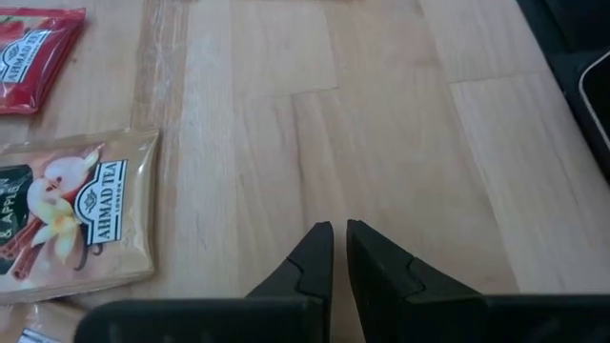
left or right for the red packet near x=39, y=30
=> Easy: left.
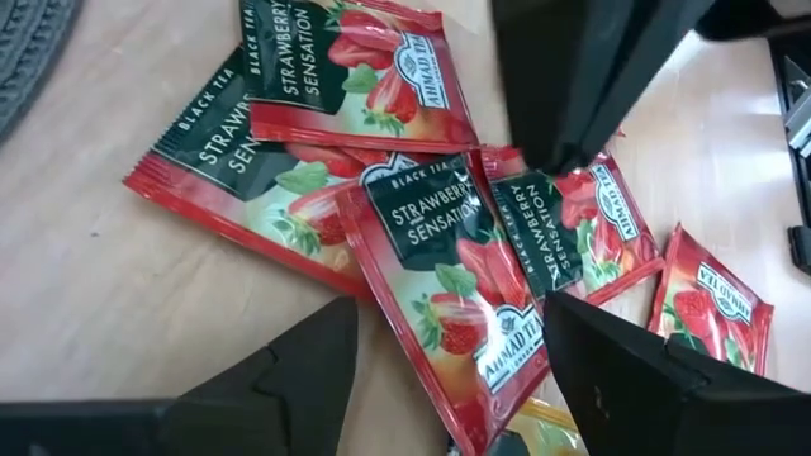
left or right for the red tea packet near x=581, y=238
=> Easy: right.
